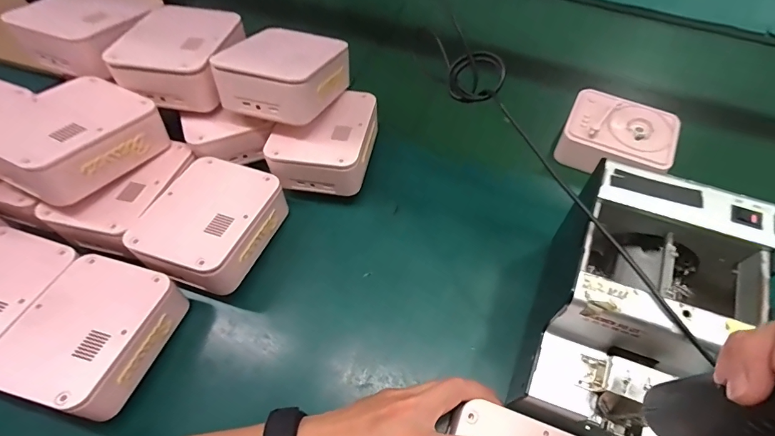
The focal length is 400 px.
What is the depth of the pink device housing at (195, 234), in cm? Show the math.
Endpoints: (247, 167), (170, 276)
Actual size ≈ 13.5 cm
Size in pixels = √((247 - 170)² + (276 - 167)²) = 133 px
Depth = focal length · actual size / size in pixels = 400 · 13.5 / 133 = 40.6 cm
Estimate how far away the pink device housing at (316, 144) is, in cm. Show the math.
Endpoints: (264, 145), (373, 145)
Actual size ≈ 12.2 cm
Size in pixels = 373 - 264 = 109 px
Depth = focal length · actual size / size in pixels = 400 · 12.2 / 109 = 44.8 cm
